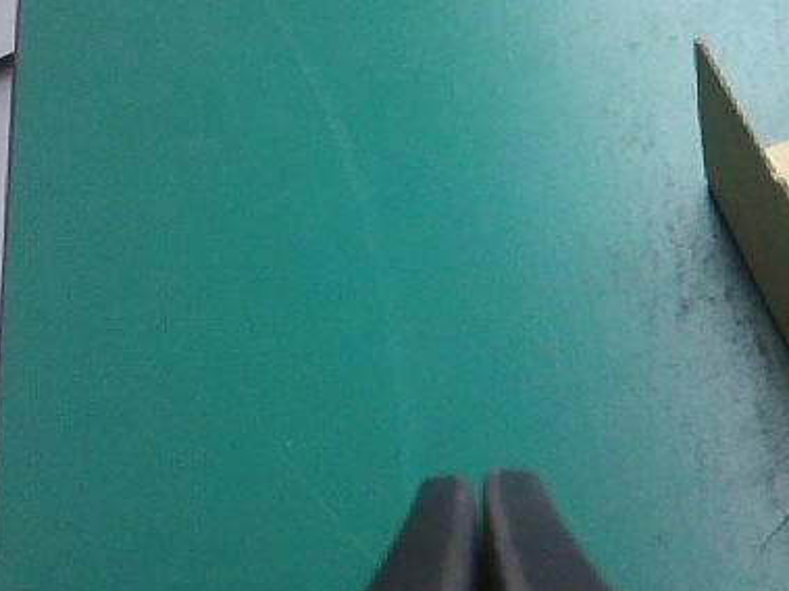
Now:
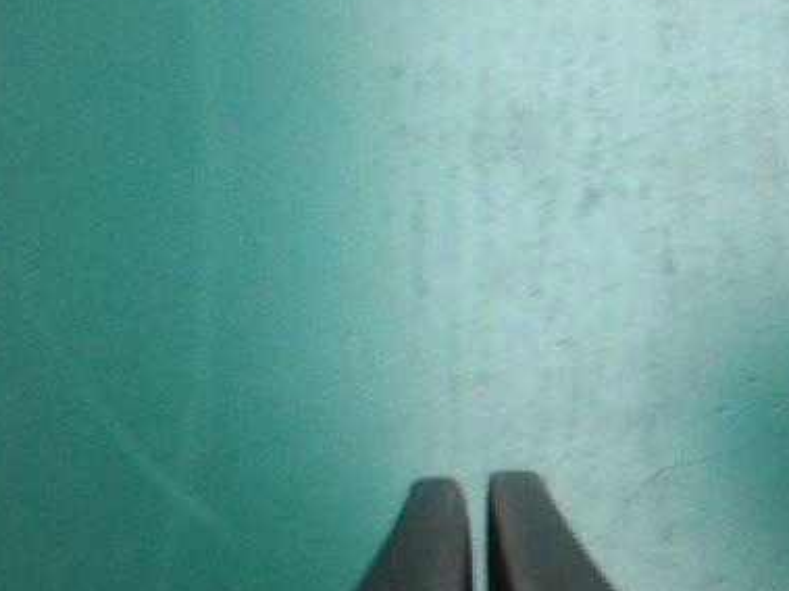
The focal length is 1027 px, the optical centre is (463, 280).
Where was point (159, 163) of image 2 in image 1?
[361, 347]
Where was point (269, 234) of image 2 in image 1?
[442, 382]
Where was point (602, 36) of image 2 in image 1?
[673, 181]
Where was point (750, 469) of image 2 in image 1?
out of view
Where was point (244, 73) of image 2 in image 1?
[411, 272]
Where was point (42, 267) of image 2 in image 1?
[293, 435]
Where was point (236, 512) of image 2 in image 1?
out of view
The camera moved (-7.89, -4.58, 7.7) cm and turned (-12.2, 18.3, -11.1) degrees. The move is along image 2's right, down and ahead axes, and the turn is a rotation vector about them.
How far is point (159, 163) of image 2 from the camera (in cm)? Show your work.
Match in image 1: (361, 347)
Lens distortion: small
With the camera's turn undone = (361, 347) rotated by (12.2, -18.3, 11.1) degrees = (14, 65)
Disparity in x = 14 − 159 = -145 px
Pixels from centre = 14 − 463 = -449 px
Depth = (focal length × move right − pixels from centre × move ahead) / disparity = (1027 × (-7.89) − (-449) × 7.7) / (-145) = (-8103.03 − (-3457.3)) / (-145) = -4645.73 / (-145) = 32.0 cm
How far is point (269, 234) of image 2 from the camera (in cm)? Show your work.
Match in image 1: (442, 382)
Lens distortion: small
With the camera's turn undone = (442, 382) rotated by (12.2, -18.3, 11.1) degrees = (101, 122)
Disparity in x = 101 − 269 = -168 px
Pixels from centre = 101 − 463 = -362 px
Depth = (focal length × move right − pixels from centre × move ahead) / disparity = (1027 × (-7.89) − (-362) × 7.7) / (-168) = (-8103.03 − (-2787.4)) / (-168) = -5315.63 / (-168) = 31.6 cm
